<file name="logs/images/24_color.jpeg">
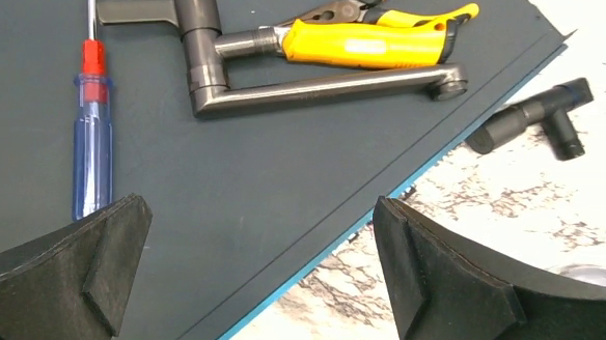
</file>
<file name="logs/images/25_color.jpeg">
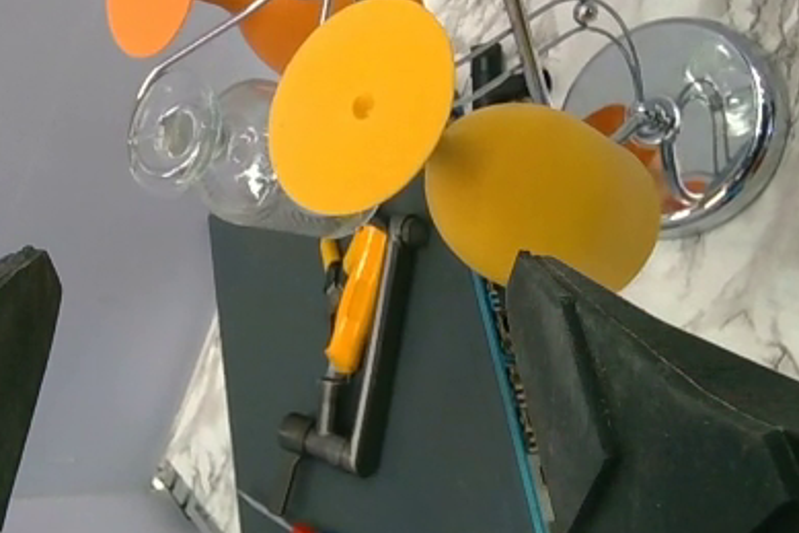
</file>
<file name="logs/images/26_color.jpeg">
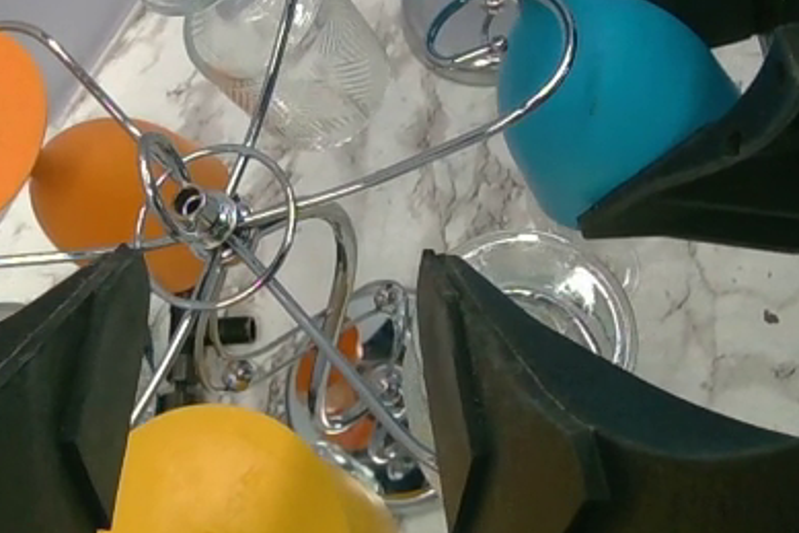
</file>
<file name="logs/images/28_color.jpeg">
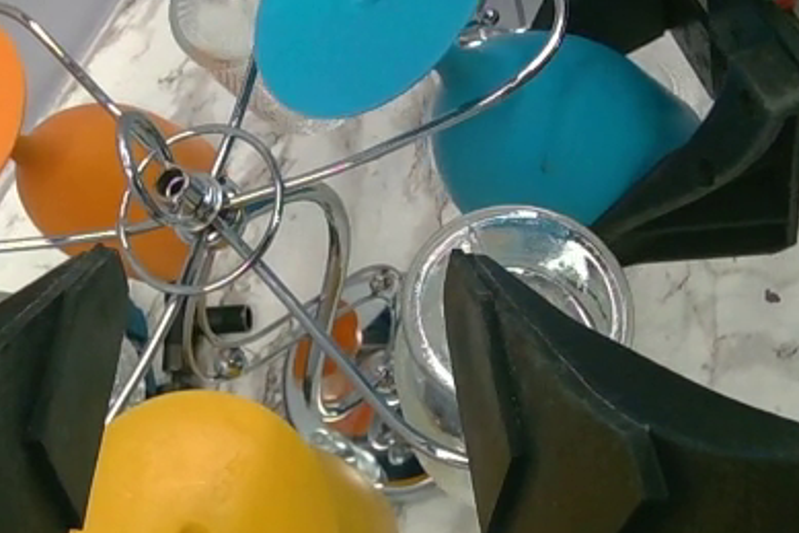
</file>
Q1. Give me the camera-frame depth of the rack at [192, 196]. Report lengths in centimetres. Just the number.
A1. 24

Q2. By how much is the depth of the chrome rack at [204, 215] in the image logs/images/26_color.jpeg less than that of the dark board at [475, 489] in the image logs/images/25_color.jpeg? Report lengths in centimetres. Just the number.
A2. 28

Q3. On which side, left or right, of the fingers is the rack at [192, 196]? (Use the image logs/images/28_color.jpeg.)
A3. left

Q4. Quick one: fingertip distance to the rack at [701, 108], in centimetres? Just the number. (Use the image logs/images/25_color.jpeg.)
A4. 44

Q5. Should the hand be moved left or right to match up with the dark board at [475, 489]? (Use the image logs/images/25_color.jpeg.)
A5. right

